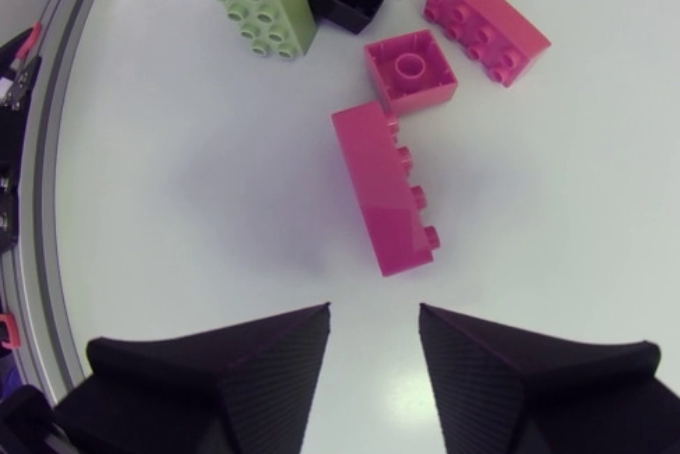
The picture puts the long red plastic brick at [380, 162] at a depth of 4.4 inches.
Looking through the camera, the green brick at [271, 14] is about 4.1 inches away.
From the image, the width of the long red plastic brick at [380, 162] is estimated at 0.7 inches.
At its longest, the long red plastic brick at [380, 162] measures roughly 2.5 inches.
